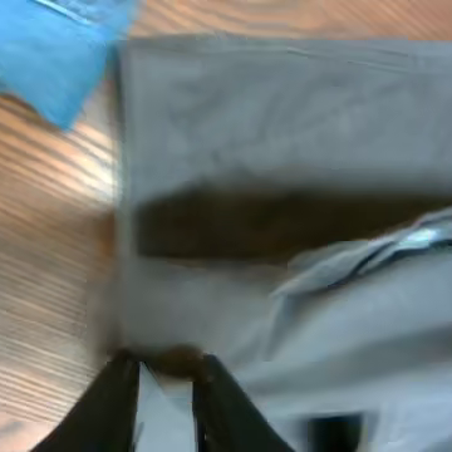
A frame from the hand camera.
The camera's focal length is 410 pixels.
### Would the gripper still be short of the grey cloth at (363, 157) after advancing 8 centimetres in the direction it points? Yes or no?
yes

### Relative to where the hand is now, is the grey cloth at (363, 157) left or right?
Right, I think.

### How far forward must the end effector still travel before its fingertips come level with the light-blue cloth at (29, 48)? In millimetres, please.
Around 119 millimetres to go.

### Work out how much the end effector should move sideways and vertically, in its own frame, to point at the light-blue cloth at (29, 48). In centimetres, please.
Move the gripper 5.9 centimetres to the left and 6.4 centimetres up.

